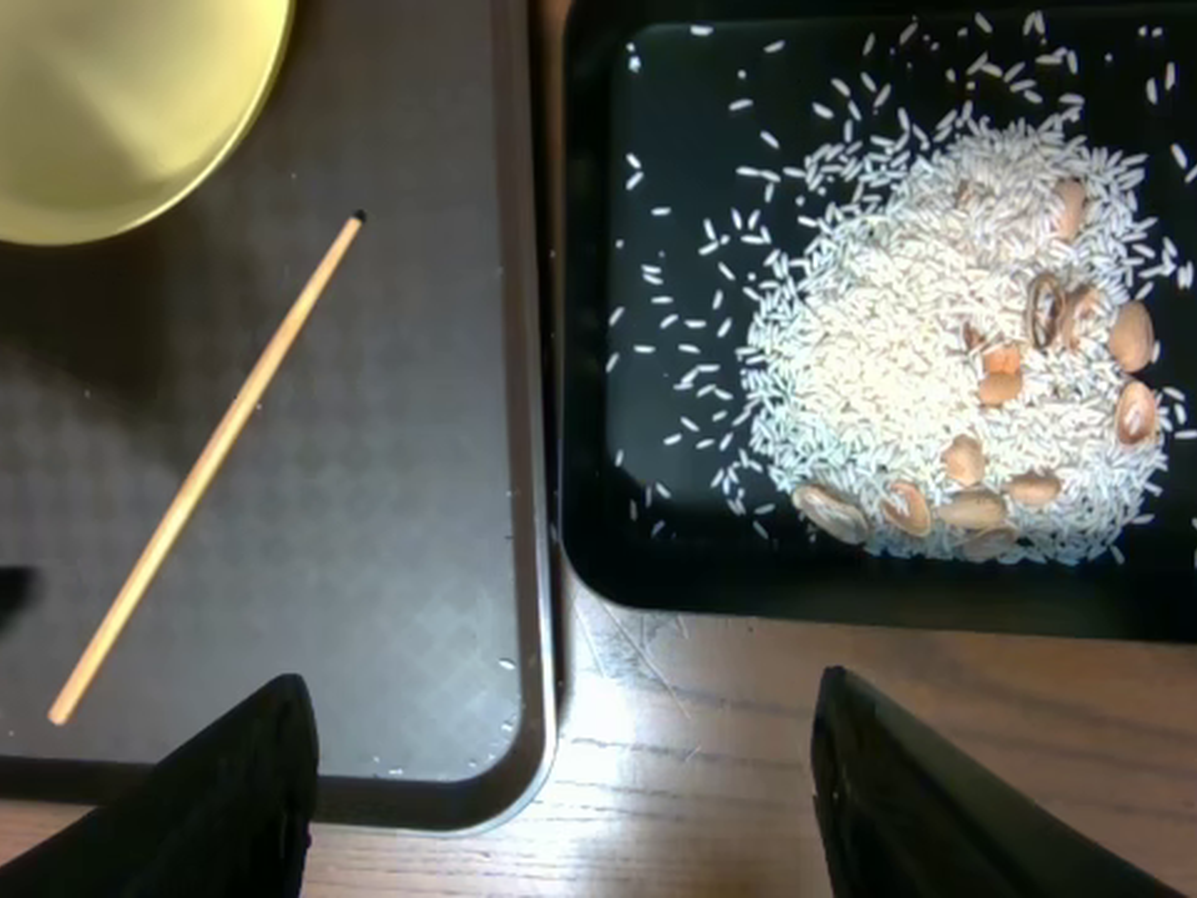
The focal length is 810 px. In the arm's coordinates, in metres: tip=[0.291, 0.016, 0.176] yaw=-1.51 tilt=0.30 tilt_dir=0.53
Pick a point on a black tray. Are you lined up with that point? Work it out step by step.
Black tray: pixel (21, 365)
Where the gripper would land: (627, 462)
Error right in the image ≈ -0.230 m
Error up in the image ≈ 0.031 m
Image right, in the arm's axes = (cos(yaw), sin(yaw)) = (cos(-1.51), sin(-1.51)) = (0.061, -0.998)
Image up, in the arm's axes = (-sin(yaw), cos(yaw)) = (0.998, 0.061)
Move = error right * image right + error up * image up = -0.230 * (0.061, -0.998) + 0.031 * (0.998, 0.061) = (0.017, 0.231) m
New position = tip + move = (0.291, 0.016) + (0.017, 0.231) = (0.308, 0.247) m
Length of the move = sqrt(0.017^2 + 0.231^2) = 0.232 m
Lined up (within 0.02 m)? 0.232 >= 0.02, so no
